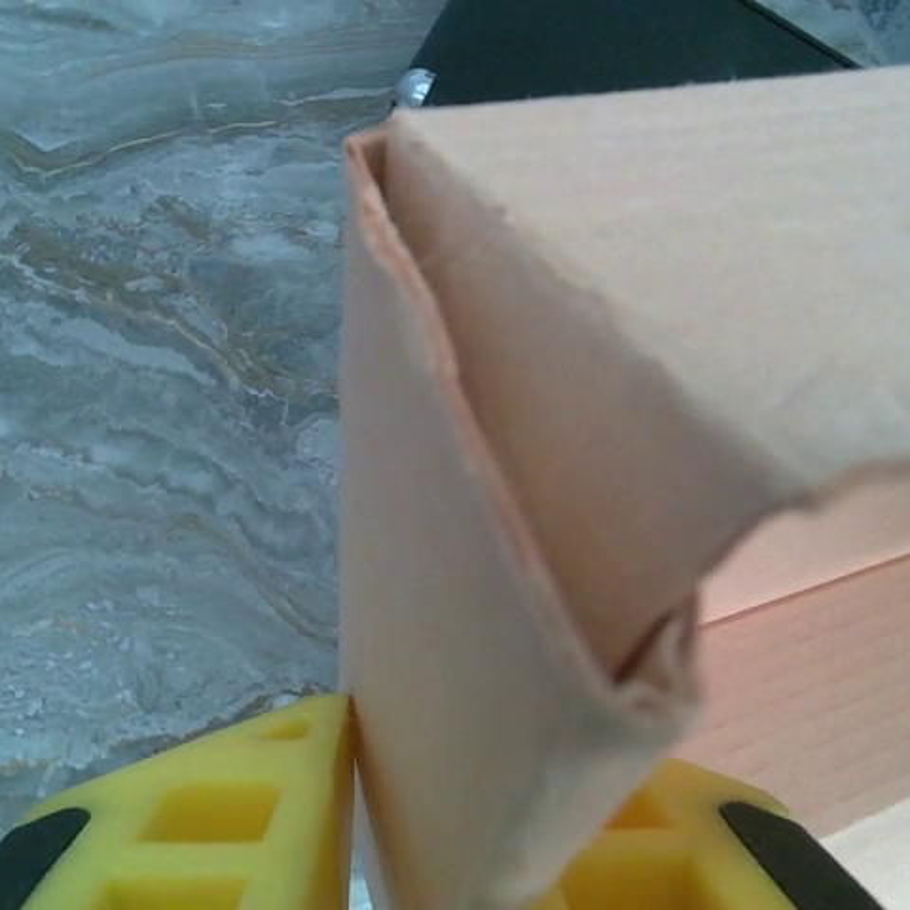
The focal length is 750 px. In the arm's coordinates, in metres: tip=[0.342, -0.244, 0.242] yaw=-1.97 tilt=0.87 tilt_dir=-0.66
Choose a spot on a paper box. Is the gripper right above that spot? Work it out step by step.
Paper box: pixel (626, 285)
Going straight down, the gripper lands at: (398, 735)
Error right in the picture ≈ 0.000 m
Error up in the picture ≈ 0.029 m
Picture right, in the arm's axes = (cos(yaw), sin(yaw)) = (cos(-1.97), sin(-1.97)) = (-0.389, -0.921)
Picture up, in the arm's axes = (-sin(yaw), cos(yaw)) = (0.921, -0.389)
Move = error right × picture right + error up × picture up = 0.000 × (-0.389, -0.921) + 0.029 × (0.921, -0.389) = (0.027, -0.011) m
New position = tip + move = (0.342, -0.244) + (0.027, -0.011) = (0.369, -0.255) m
Length of the move = √(0.027² + (-0.011)²) = 0.029 m
Lined up (within 0.02 m)? 0.029 ≥ 0.02, so no
